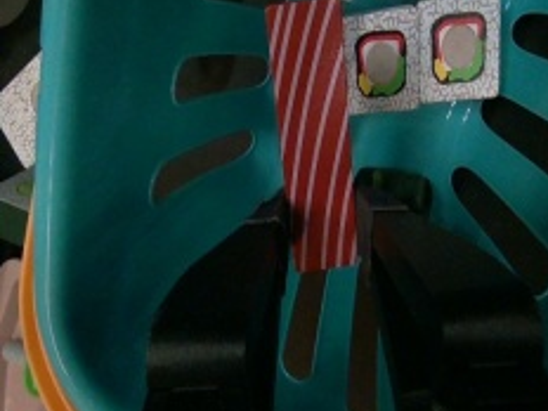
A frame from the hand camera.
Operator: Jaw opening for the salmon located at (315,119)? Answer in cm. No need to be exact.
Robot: I'd say 2 centimeters.
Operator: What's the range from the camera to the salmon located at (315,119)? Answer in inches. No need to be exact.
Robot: Close to 5 inches.
